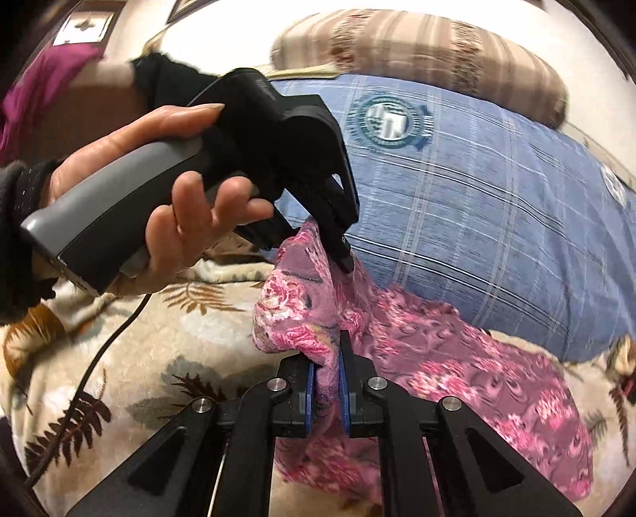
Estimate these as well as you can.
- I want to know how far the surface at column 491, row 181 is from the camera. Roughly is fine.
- 0.33 m
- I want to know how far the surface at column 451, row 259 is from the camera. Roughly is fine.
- 0.35 m
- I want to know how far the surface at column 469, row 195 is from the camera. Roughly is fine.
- 0.34 m
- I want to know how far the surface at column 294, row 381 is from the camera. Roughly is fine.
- 0.08 m
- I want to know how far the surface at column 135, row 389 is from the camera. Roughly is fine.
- 0.15 m
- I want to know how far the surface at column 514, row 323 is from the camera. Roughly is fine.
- 0.32 m
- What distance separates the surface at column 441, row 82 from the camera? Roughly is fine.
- 0.35 m
